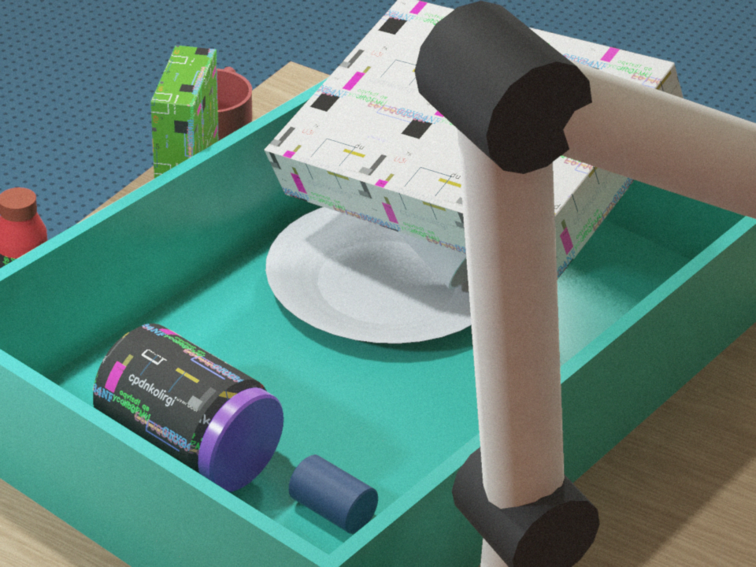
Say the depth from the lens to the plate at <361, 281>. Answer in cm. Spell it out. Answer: one hundred seventy centimetres
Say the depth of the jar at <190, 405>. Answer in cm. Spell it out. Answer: one hundred forty-five centimetres
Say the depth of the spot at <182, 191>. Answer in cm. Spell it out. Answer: one hundred sixty-three centimetres
